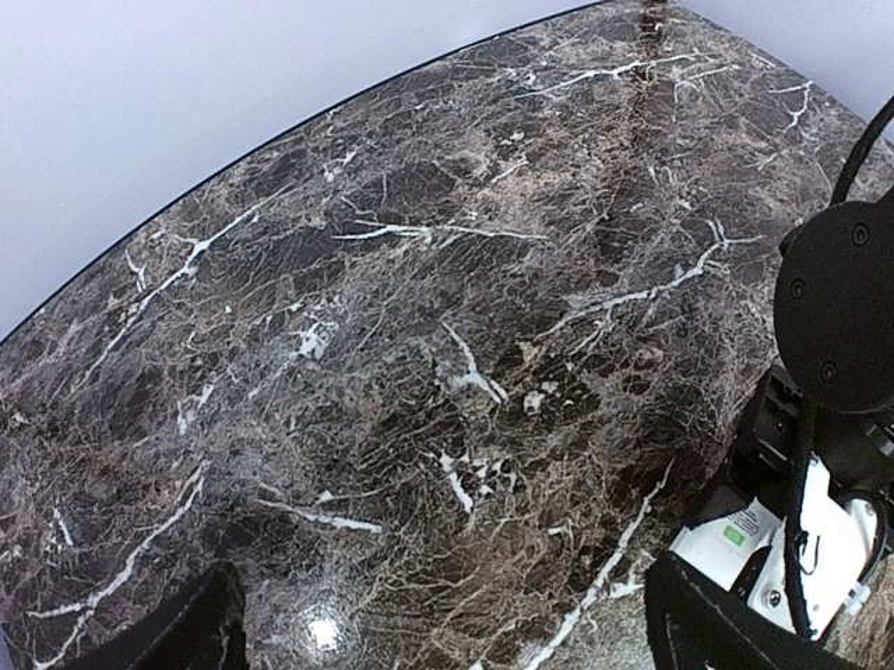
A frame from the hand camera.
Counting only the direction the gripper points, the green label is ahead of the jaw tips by 9.8 cm.
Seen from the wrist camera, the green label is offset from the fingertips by 16.9 cm to the right.
